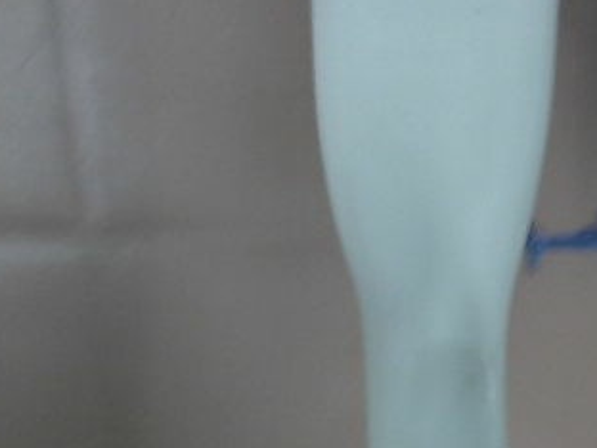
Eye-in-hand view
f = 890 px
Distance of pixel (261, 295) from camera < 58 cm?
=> Yes
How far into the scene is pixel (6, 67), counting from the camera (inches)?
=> Approximately 12.2 in.
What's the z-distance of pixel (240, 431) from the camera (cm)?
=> I'd say 33.3 cm.
